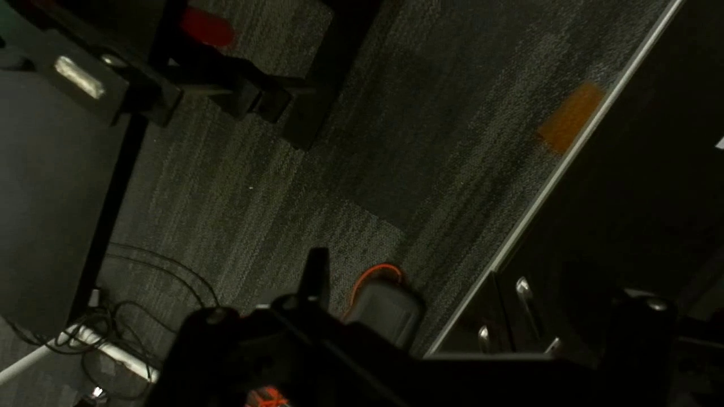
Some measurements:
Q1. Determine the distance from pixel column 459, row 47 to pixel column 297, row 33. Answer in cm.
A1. 33.7

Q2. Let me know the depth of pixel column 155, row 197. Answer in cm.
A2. 105.4

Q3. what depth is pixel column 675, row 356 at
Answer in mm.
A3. 89

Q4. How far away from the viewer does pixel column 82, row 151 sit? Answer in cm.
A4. 20.1

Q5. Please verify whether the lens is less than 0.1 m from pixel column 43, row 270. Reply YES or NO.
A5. NO

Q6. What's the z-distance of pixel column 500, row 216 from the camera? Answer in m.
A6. 0.916

